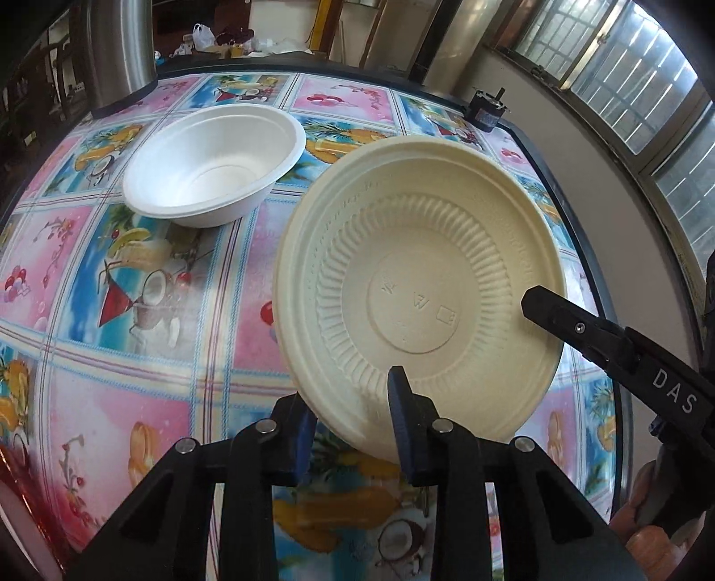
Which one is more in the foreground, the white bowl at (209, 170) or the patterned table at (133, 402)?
patterned table

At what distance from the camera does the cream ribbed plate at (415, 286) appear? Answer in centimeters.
15

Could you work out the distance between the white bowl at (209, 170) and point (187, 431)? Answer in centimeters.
19

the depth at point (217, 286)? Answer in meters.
0.16

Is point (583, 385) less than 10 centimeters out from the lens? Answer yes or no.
no

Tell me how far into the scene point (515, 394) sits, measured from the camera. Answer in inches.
5

